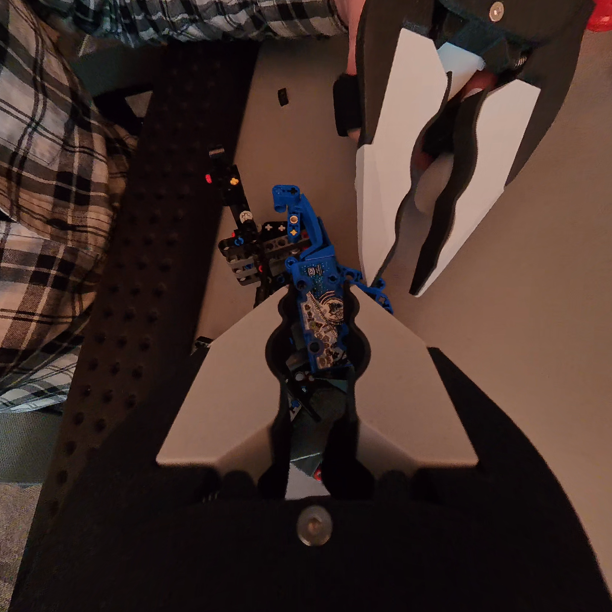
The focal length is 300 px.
1. How far is the point at (606,213) from me, looking through this camera? (Unit: metres) Just the number.
0.187
2. Tell me the distance from the camera to the dark perforated board at (145,268). (Unit: metres) Just the number.
0.260
3. At what distance from the camera does the model at (322,315) appear? (Unit: metres) Just the number.
0.147
